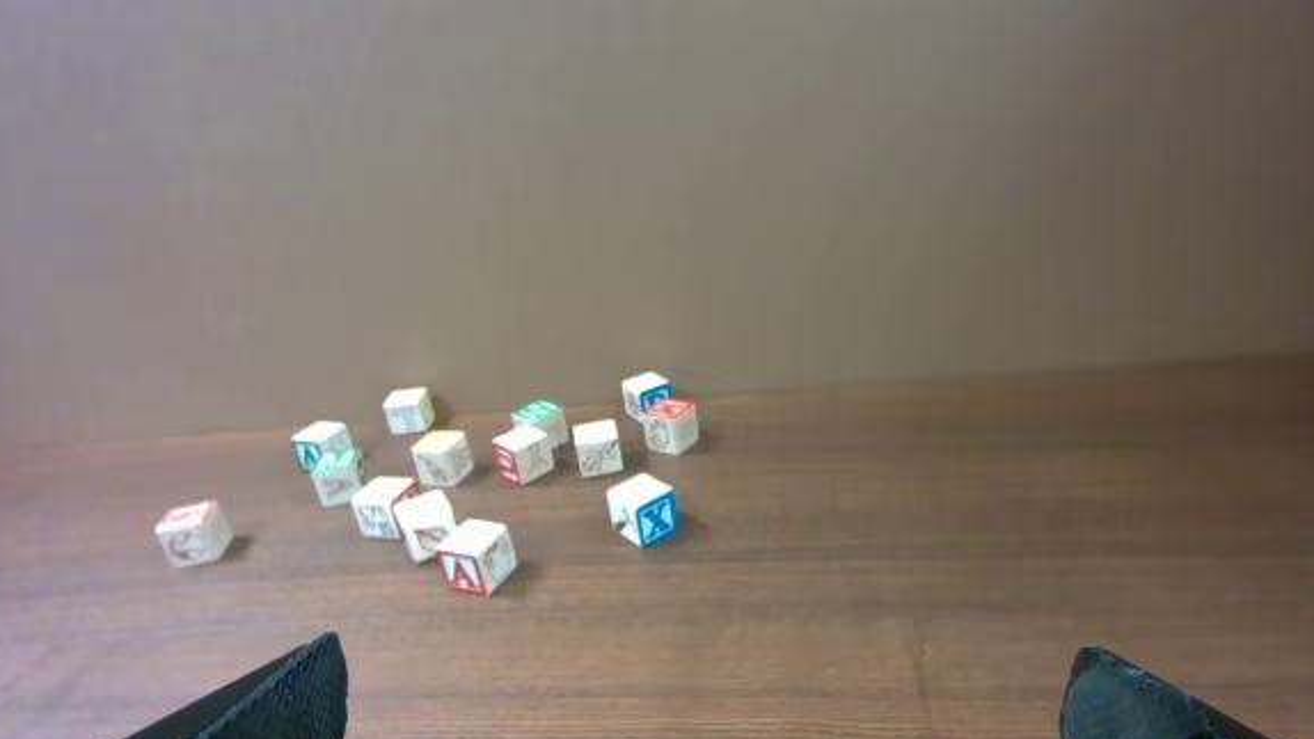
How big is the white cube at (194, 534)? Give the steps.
Real size ~ 3.9 cm
Opposite edges: (181, 508), (207, 561)
Size in pixels = sqrt((207 - 181)**2 + (561 - 508)**2) = 59 px
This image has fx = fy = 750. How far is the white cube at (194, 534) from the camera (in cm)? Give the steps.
Distance from the camera = focal length * real size / size in pixels = 750 * 3.9 / 59 = 49.6 cm
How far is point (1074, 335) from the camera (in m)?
0.604
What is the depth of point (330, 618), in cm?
42.3
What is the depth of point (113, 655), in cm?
41.4
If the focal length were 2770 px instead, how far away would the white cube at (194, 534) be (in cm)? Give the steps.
Distance from the camera = focal length * real size / size in pixels = 2770 * 3.9 / 59 = 183.1 cm
